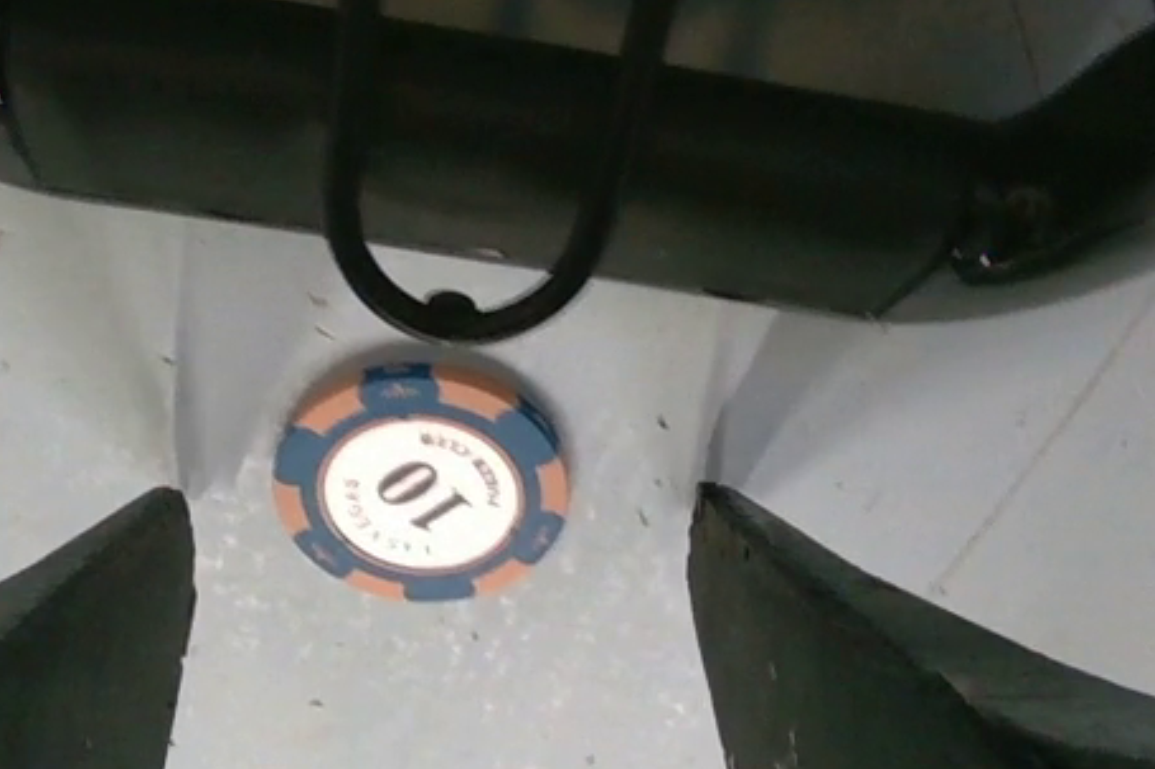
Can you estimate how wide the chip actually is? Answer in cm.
4
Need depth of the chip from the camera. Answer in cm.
15
